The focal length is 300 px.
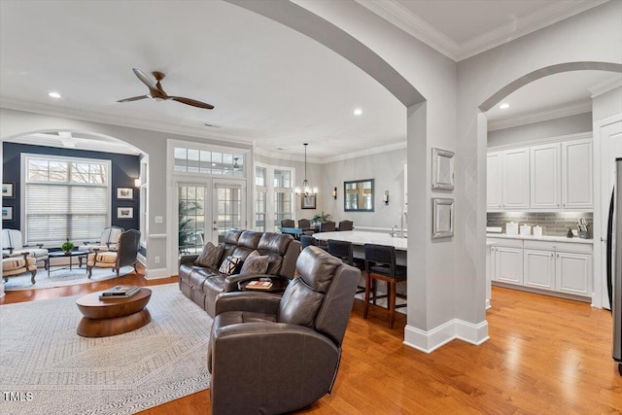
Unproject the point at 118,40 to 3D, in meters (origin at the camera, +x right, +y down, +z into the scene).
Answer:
(-1.96, -1.69, 3.02)

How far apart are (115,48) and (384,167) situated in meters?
6.34

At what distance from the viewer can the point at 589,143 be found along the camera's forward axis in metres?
4.51

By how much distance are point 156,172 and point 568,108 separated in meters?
7.36

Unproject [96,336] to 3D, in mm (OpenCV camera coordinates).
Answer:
(-2286, 1379, 3176)

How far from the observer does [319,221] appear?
9422mm

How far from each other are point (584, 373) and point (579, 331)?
1.13m

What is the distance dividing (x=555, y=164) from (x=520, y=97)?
1344 mm

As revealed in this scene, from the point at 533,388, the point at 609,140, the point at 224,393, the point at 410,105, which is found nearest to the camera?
the point at 224,393

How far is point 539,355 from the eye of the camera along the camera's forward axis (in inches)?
111

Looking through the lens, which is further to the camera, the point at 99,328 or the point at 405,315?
the point at 405,315

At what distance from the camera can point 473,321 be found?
3.09m

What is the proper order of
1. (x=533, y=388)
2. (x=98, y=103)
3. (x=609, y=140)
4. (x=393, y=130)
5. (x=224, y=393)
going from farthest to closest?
1. (x=393, y=130)
2. (x=98, y=103)
3. (x=609, y=140)
4. (x=533, y=388)
5. (x=224, y=393)

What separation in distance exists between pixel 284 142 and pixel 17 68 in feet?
16.4

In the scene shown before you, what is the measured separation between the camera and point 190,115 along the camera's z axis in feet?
18.0

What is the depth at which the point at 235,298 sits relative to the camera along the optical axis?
2.62 metres

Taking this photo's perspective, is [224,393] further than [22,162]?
No

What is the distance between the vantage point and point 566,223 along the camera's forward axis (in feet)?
16.4

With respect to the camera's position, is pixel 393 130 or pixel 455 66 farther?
pixel 393 130

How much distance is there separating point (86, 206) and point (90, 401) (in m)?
6.90

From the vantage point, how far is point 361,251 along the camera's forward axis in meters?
4.42

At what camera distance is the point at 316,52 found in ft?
10.7

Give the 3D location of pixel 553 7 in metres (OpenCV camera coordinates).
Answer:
(1.98, -1.64, 2.43)
